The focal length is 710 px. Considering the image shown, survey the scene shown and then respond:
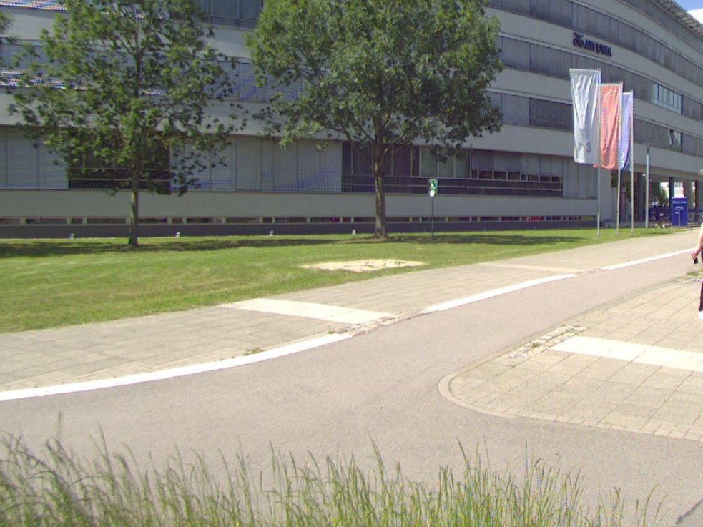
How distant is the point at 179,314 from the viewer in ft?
31.4

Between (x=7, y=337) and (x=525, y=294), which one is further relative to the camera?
(x=525, y=294)

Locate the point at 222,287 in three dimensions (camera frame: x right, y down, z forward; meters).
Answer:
(-2.07, 0.36, 12.06)

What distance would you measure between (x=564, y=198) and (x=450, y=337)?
40.2m

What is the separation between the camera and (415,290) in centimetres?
1171

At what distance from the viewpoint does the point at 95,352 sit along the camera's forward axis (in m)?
7.49

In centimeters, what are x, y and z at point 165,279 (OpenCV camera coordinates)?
(-314, 25, 1272)

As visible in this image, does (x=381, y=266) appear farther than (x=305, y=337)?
Yes

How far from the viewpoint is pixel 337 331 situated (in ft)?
27.5

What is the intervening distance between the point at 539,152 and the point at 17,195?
28850 mm

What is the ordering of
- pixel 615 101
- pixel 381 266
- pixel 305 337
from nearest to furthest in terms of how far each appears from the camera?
pixel 305 337, pixel 381 266, pixel 615 101

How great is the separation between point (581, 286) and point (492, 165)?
30.3 m

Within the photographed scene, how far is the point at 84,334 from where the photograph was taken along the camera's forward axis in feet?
27.4

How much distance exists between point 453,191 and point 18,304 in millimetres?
32127

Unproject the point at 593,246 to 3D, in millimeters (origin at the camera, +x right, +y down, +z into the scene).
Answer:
(8149, -539, 23159)

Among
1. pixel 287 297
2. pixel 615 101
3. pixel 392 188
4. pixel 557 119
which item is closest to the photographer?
pixel 287 297

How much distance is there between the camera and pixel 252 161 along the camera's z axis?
1390 inches

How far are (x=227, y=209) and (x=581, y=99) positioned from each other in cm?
1726

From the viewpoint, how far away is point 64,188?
1305 inches

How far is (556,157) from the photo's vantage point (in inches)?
1774

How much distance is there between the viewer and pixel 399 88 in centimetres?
2405

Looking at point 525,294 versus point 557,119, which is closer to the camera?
point 525,294

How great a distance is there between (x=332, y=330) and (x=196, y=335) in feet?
4.96
